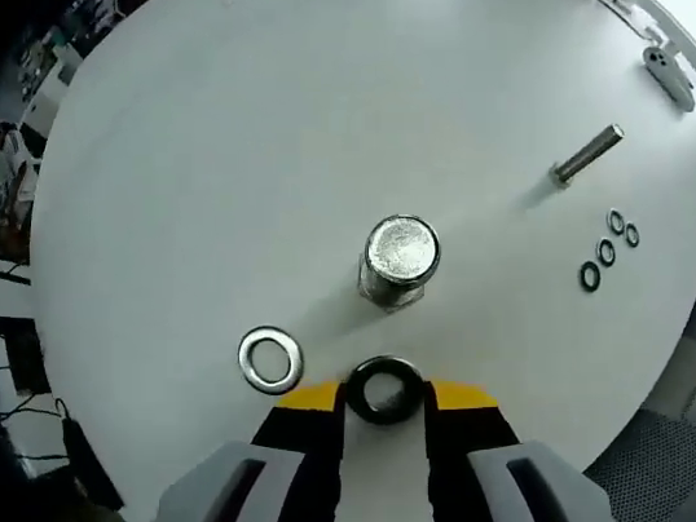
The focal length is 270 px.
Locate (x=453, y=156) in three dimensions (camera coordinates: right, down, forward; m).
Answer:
(0.058, -0.059, 0.138)

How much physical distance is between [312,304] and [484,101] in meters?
0.167

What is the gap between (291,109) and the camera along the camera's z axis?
15.5 centimetres

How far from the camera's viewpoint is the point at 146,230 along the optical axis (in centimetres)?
15.4

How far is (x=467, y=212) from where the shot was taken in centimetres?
13.2

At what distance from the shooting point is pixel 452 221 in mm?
132

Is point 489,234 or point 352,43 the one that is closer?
point 489,234

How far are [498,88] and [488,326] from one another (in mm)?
163

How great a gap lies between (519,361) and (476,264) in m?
0.058

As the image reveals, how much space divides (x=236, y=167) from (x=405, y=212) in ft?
0.345

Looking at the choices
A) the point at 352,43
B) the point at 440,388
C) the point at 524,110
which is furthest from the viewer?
the point at 352,43

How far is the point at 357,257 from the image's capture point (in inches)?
5.28

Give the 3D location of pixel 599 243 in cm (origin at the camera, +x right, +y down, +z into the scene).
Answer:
(15.8, -1.2, 11.9)

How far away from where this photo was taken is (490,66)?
5.85 inches

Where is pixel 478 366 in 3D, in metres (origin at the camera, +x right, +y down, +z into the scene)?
(0.064, 0.053, 0.119)

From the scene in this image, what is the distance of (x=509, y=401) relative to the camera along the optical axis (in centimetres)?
11.3

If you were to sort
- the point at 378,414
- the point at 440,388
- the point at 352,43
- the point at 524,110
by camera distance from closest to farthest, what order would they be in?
the point at 440,388, the point at 378,414, the point at 524,110, the point at 352,43

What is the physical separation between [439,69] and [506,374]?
0.200 metres

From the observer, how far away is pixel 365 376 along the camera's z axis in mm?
121

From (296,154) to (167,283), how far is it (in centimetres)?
11.3

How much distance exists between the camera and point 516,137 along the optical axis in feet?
0.447

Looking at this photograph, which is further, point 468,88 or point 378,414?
point 468,88

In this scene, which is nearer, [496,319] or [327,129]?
[496,319]
